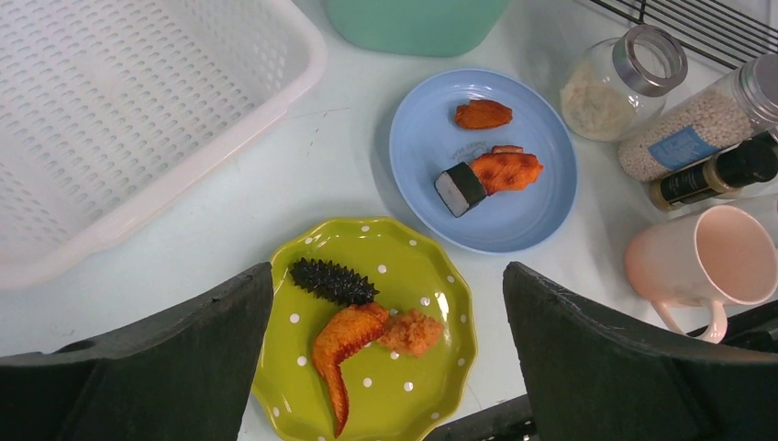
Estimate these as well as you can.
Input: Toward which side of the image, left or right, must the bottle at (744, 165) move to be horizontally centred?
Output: left
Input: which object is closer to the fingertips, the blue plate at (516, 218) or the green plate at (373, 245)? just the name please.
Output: the green plate
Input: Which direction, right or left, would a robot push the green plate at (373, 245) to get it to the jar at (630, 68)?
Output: right
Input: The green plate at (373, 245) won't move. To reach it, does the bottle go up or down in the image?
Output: down
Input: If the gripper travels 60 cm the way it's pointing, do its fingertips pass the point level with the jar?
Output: yes
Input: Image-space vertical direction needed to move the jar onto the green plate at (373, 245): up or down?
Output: down
